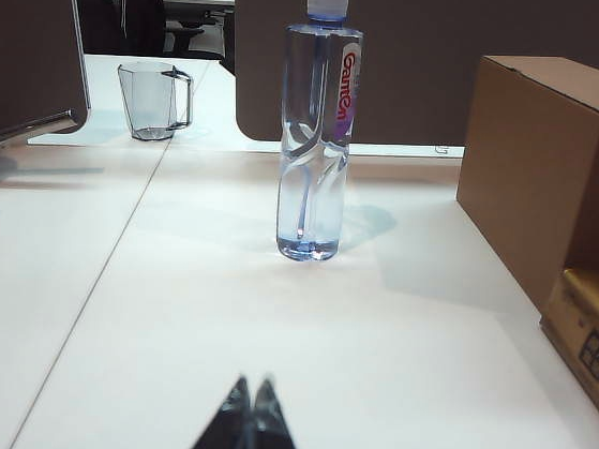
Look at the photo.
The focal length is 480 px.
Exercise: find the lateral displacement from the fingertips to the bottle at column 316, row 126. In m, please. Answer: 0.019 m to the right
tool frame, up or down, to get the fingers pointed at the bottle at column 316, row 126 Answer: down
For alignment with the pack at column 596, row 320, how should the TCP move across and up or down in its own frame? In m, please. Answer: 0.204 m to the right / 0.147 m down
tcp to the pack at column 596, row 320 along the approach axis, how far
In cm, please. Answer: 18.3 cm
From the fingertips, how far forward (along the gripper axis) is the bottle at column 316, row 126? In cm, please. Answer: 32.1 cm
